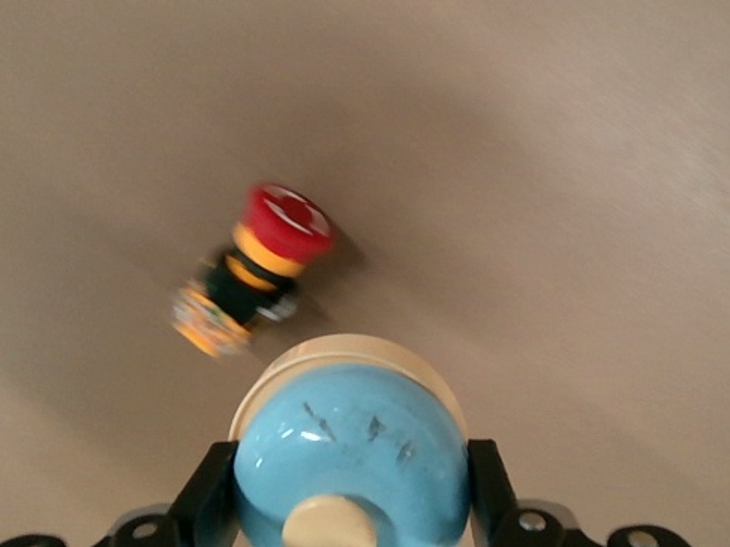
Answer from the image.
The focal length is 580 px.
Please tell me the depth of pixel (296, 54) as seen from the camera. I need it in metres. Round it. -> 0.24 metres
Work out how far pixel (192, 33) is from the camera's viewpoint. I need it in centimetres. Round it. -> 25 centimetres
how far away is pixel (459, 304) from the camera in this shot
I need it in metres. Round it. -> 0.26 metres
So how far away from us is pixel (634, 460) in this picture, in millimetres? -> 258 millimetres
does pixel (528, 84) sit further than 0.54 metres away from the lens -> No
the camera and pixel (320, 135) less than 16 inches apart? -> Yes
